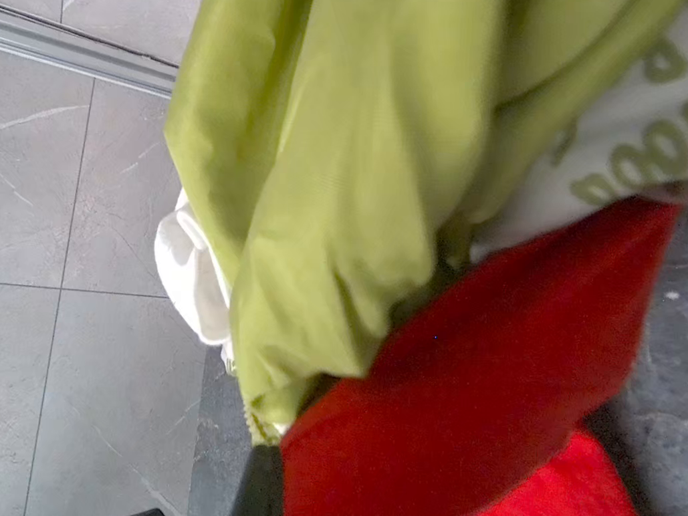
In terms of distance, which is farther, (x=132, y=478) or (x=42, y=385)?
(x=132, y=478)

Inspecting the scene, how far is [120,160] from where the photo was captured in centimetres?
56.6

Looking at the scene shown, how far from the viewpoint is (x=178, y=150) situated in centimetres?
15.6

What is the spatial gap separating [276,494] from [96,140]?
0.599 metres

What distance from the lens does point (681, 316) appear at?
0.178m

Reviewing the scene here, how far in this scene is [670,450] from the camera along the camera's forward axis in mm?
179

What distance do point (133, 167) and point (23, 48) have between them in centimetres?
18.6

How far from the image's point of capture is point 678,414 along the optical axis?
0.580 ft

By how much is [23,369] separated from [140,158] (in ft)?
0.938

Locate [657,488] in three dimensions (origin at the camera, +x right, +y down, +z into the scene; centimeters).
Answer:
(10.6, 7.3, 18.1)

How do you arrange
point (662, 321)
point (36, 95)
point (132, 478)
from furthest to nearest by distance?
point (132, 478), point (36, 95), point (662, 321)

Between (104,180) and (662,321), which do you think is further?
(104,180)

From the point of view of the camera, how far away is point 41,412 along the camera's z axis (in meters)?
0.527

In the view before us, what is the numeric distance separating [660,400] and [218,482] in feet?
1.399

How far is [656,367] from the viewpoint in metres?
0.183

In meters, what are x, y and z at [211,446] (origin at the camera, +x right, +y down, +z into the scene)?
(-0.153, 0.197, 0.512)

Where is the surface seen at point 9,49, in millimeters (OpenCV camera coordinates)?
(-413, -240, 482)

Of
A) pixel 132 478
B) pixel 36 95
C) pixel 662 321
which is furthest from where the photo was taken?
pixel 132 478

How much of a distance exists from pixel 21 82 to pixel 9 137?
0.222ft

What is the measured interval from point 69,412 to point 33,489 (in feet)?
0.289

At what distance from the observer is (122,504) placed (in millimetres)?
587

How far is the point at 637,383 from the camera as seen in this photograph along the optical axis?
0.615ft

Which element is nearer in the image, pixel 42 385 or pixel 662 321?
pixel 662 321
